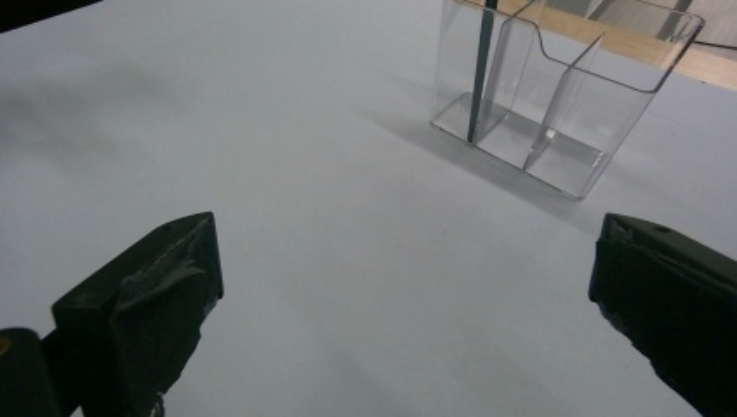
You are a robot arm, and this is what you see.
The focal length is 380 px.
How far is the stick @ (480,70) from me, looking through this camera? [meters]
~0.241 meters
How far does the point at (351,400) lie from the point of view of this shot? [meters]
~0.184 meters
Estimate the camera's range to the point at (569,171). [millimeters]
~259 millimeters
